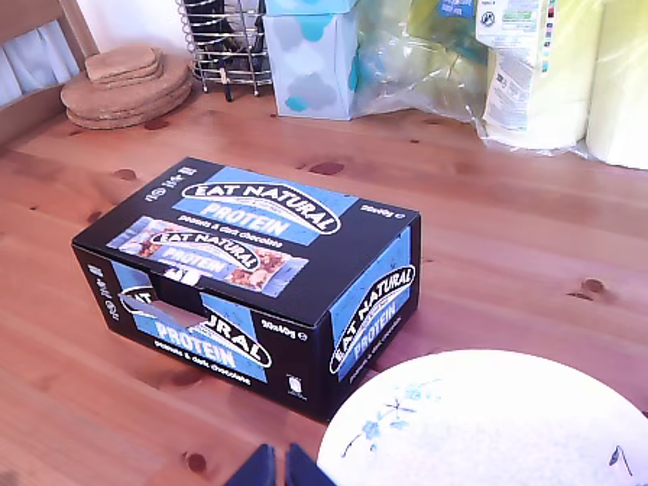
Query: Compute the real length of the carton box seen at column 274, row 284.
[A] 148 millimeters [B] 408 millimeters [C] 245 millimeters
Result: [C]
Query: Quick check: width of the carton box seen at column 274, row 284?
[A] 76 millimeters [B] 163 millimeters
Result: [B]
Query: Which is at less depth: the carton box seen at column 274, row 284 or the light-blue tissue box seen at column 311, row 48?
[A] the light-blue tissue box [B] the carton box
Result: [B]
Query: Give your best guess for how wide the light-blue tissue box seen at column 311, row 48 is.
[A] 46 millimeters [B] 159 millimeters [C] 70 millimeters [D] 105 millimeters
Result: [D]
